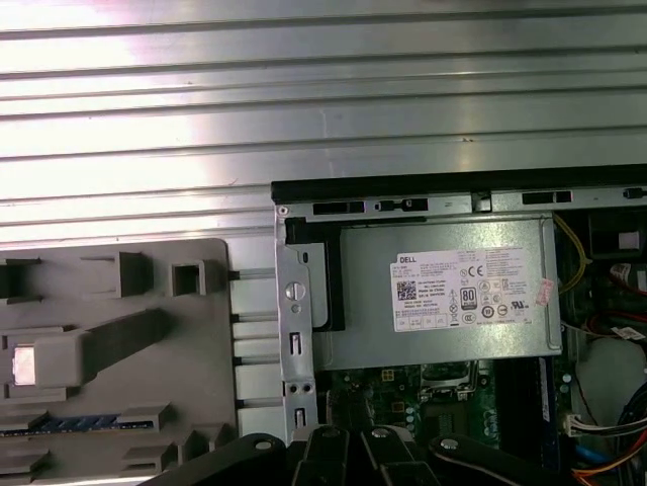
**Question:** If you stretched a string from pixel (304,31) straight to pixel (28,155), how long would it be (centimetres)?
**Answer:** 28.8cm

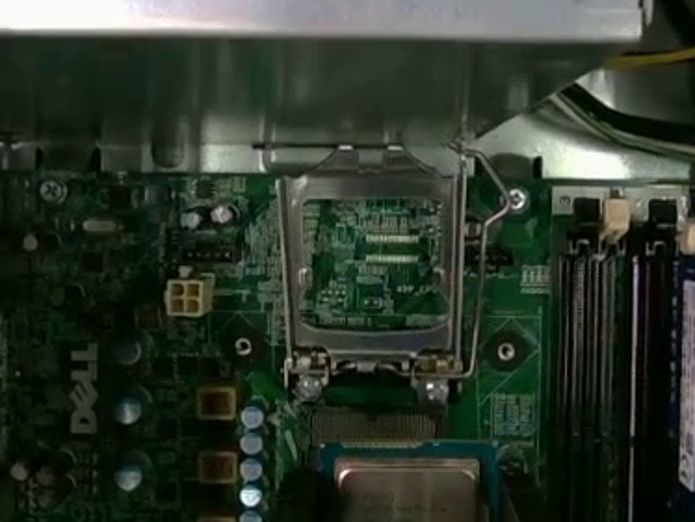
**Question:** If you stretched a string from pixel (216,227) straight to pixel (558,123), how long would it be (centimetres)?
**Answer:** 10.5cm

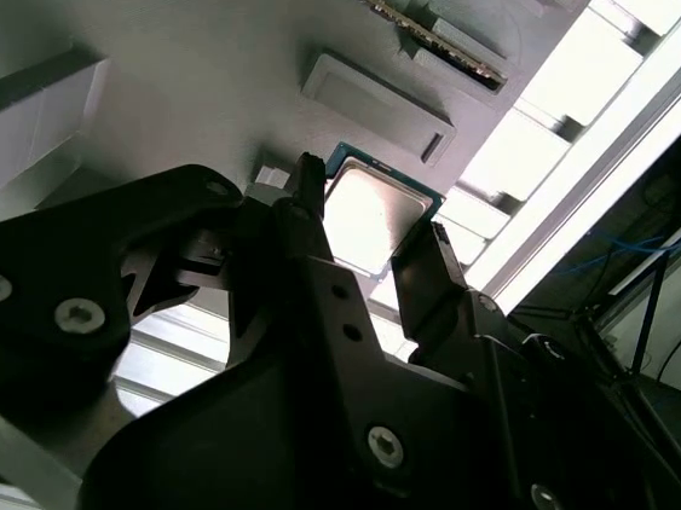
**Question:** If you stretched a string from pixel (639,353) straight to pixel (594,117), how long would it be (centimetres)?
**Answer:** 101.7cm

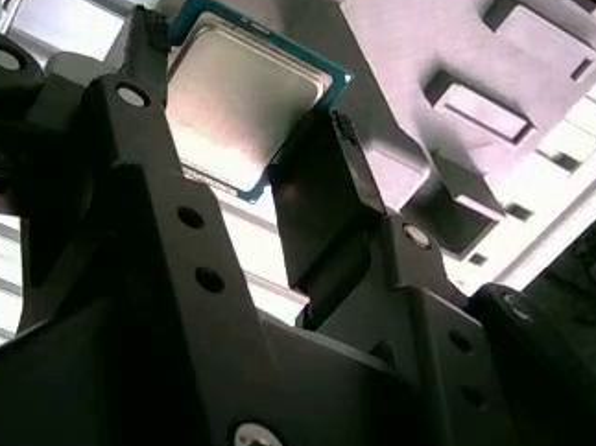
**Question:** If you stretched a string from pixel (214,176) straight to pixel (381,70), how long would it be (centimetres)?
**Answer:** 24.5cm

